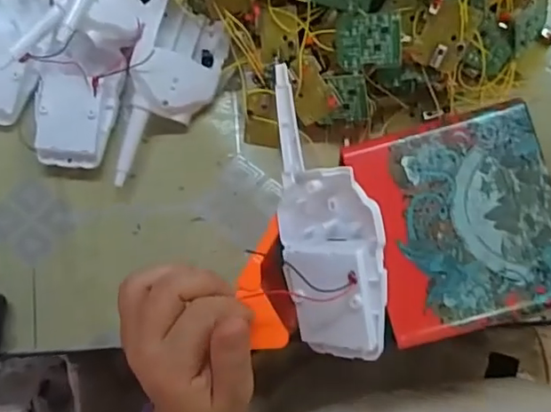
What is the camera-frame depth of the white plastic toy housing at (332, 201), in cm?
30.5
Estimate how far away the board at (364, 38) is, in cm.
34.8
